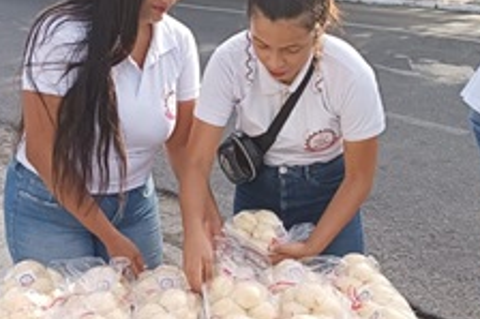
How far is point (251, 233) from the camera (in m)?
2.66
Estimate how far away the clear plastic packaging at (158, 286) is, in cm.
245.3
